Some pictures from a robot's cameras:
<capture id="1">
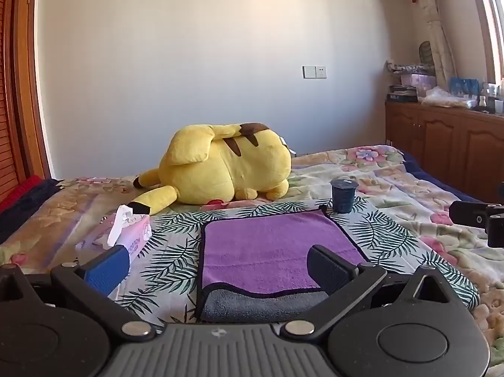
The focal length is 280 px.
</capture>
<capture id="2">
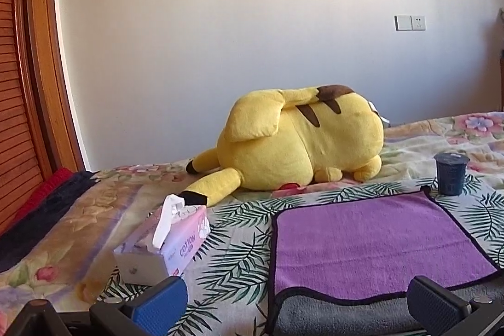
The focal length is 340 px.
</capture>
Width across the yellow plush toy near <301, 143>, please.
It measures about 22.7 centimetres.
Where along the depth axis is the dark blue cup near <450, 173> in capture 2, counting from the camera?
About 58.2 centimetres from the camera.
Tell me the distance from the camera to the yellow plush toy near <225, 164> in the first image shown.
Close to 78.0 centimetres.
